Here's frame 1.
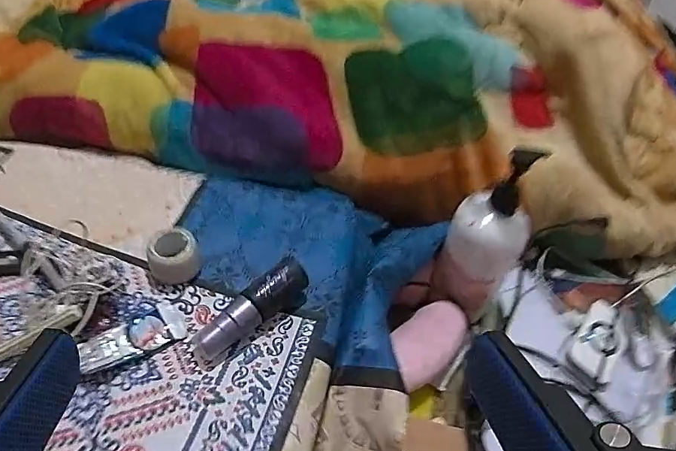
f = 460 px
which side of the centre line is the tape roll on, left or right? Left
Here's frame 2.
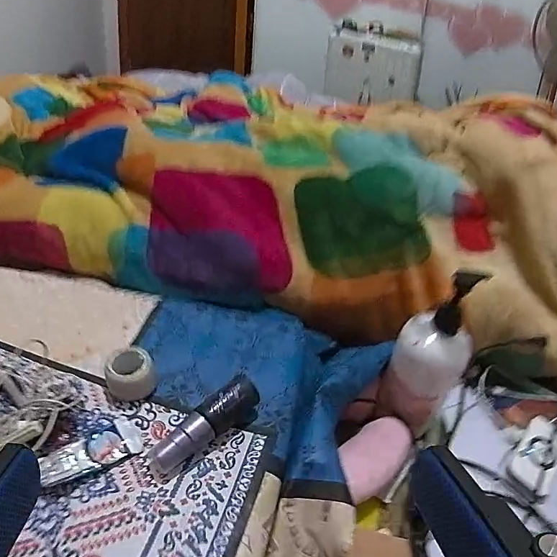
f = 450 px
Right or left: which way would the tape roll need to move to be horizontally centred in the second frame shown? Right
